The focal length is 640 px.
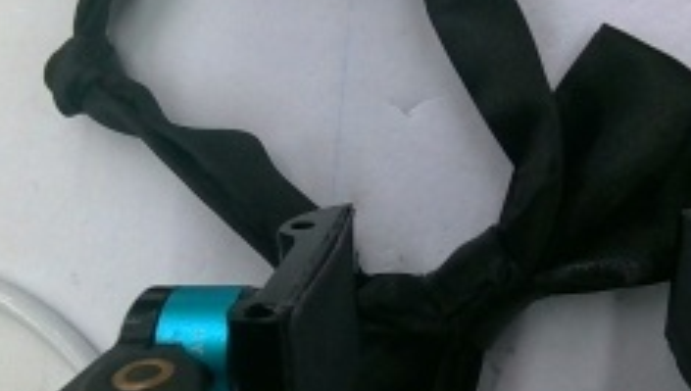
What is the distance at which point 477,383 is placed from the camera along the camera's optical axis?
110 millimetres

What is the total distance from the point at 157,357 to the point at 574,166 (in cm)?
6.7

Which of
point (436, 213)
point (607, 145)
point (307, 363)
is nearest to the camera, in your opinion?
point (307, 363)

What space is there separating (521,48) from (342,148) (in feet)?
0.133

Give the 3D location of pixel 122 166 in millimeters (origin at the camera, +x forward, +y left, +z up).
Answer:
(143, 46, 6)

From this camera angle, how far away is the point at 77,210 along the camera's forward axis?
14.6cm

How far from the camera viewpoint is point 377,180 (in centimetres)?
12.4

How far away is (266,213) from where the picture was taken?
11.2 cm

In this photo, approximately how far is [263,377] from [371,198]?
59 mm

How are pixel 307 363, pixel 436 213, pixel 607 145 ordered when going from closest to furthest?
pixel 307 363 < pixel 607 145 < pixel 436 213

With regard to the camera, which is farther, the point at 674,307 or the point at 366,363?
the point at 366,363

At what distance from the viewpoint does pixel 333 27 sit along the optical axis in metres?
0.128

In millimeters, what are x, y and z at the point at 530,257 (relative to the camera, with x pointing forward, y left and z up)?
(99, -30, -10)

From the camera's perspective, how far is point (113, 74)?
0.130m

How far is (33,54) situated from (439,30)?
0.303 feet

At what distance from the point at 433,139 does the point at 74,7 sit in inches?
3.28

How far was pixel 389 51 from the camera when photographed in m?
0.124

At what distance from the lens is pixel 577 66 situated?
0.341 feet

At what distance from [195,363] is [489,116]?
0.061 m

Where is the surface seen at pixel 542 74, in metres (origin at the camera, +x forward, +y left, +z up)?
(0.102, -0.032, 0.020)

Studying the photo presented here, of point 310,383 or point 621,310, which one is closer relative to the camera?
point 310,383

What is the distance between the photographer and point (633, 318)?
4.21 inches

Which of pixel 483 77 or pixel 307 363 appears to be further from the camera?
pixel 483 77
